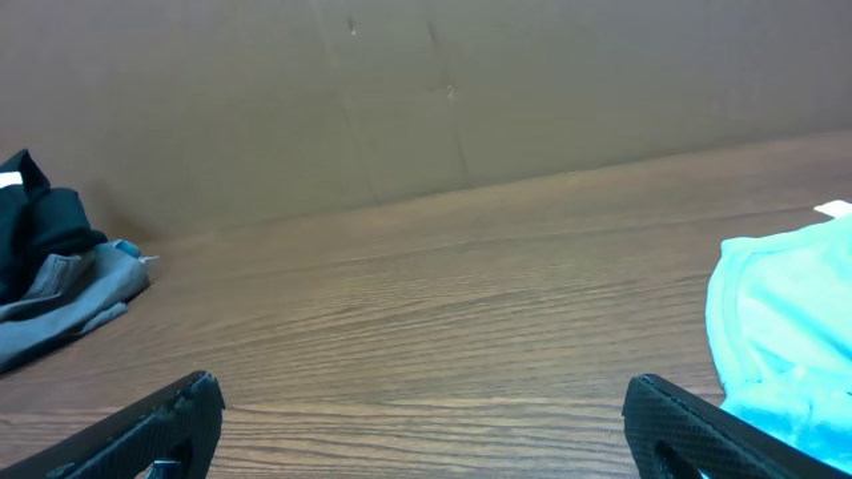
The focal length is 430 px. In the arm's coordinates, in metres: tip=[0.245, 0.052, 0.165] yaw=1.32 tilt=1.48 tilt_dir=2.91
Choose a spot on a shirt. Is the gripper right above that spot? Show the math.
Shirt: pixel (779, 334)
Spot straight below the gripper: below the image
Offset right in the image ~ 0.203 m
Offset up in the image ~ 0.155 m
Image right, in the arm's axes = (cos(yaw), sin(yaw)) = (cos(1.32), sin(1.32)) = (0.248, 0.969)
Image up, in the arm's axes = (-sin(yaw), cos(yaw)) = (-0.969, 0.248)
Move = offset right * image right + offset up * image up = 0.203 * (0.248, 0.969) + 0.155 * (-0.969, 0.248) = (-0.100, 0.235) m
New position = tip + move = (0.245, 0.052) + (-0.100, 0.235) = (0.145, 0.287) m
Length of the move = sqrt((-0.100)**2 + 0.235**2) = 0.255 m
Lined up (within 0.02 m)? 0.255 >= 0.02, so no
